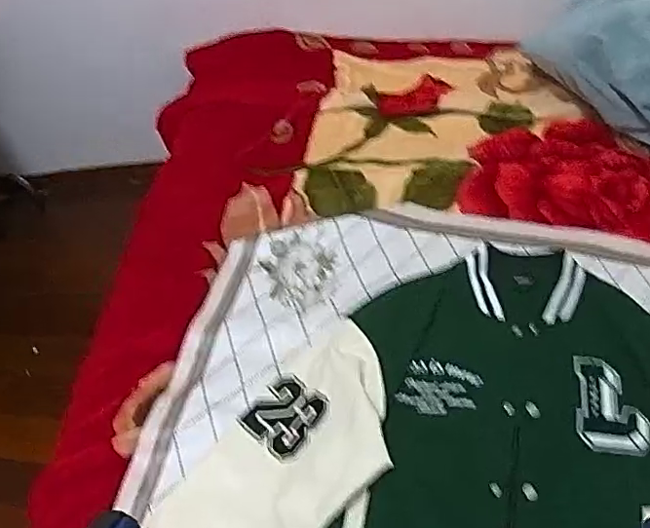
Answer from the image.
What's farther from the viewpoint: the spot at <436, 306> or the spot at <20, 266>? The spot at <20, 266>
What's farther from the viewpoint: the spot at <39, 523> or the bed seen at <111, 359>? The bed seen at <111, 359>
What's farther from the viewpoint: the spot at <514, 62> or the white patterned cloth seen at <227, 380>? The spot at <514, 62>
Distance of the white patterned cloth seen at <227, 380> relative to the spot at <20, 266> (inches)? ~43.4 inches
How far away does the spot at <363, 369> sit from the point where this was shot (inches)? ~29.6 inches
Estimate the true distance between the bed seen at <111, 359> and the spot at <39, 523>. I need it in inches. ~9.9 inches
